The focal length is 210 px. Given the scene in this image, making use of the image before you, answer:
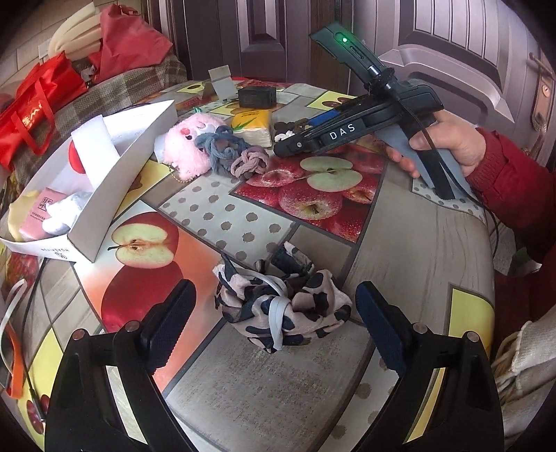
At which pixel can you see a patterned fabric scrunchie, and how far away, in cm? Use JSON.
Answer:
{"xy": [281, 305], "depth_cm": 9.1}

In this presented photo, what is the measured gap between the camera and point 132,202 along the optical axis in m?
0.19

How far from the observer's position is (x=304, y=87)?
408 millimetres

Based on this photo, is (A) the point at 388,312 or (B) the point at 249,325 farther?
(B) the point at 249,325

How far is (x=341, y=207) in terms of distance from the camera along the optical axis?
17.7cm

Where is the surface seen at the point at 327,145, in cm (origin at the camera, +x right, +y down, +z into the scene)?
(4.4, -6.9, 16.8)

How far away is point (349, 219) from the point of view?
0.550ft

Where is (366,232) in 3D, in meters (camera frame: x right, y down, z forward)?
(0.072, 0.003, 0.158)

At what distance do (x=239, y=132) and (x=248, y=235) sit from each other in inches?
5.17

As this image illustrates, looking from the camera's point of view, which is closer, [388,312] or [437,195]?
[388,312]

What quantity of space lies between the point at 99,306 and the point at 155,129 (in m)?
0.23

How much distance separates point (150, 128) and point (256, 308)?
260mm

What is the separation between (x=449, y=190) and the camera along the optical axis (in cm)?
16.8

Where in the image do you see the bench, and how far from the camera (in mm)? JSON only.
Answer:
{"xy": [243, 381], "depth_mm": 92}

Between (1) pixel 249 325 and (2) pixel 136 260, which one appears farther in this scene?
(2) pixel 136 260

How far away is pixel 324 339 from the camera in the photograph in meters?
0.11

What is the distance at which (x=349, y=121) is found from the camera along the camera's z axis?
0.477ft

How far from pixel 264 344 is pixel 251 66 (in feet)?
3.04

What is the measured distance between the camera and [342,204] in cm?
17.9
